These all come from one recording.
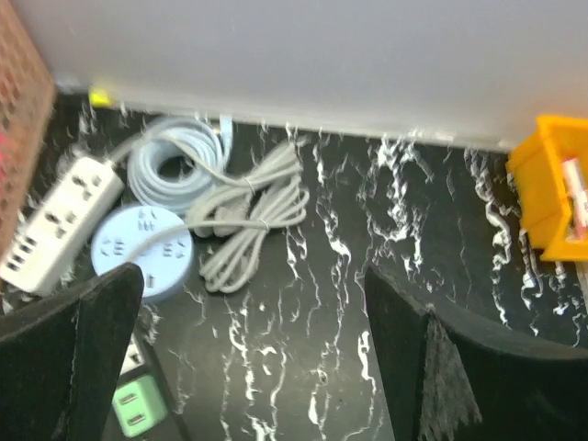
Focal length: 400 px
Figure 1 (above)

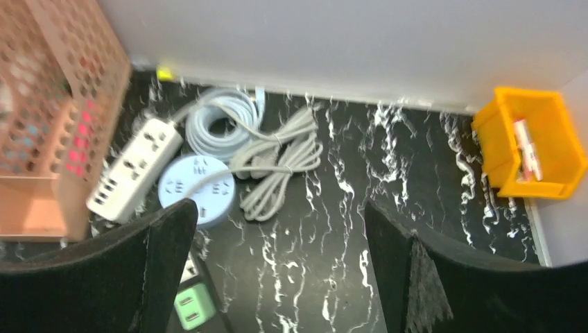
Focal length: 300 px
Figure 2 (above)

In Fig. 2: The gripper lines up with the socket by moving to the left.
